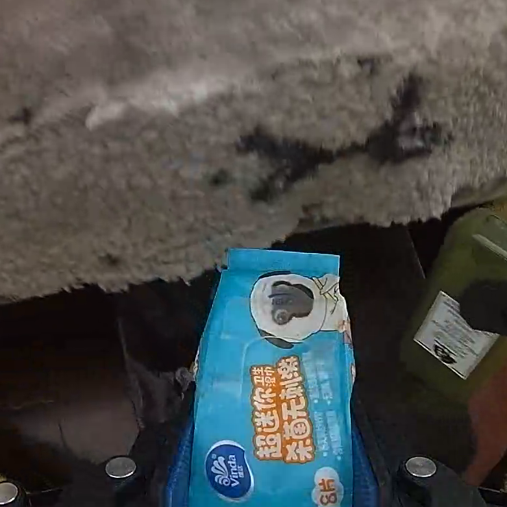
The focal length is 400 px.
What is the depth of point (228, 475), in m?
0.09
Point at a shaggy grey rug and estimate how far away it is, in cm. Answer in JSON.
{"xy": [17, 86], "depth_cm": 7.5}
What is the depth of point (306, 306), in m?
0.12
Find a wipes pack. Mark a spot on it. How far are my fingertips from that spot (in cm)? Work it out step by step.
Where the fingertips would meet: at (272, 395), depth: about 13.1 cm
Wipes pack: at (269, 484), depth: about 8.7 cm
Ahead = object depth - fingertip depth = 8.7 - 13.1 = -4.4 cm
Right of the fingertips: about 0.0 cm
Down from the fingertips: about 1.1 cm
Total distance = sqrt(ahead^2 + right^2 + down^2) = sqrt((-4.4)^2 + 0.0^2 + 1.1^2) = 4.5 cm
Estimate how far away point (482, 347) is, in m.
0.15
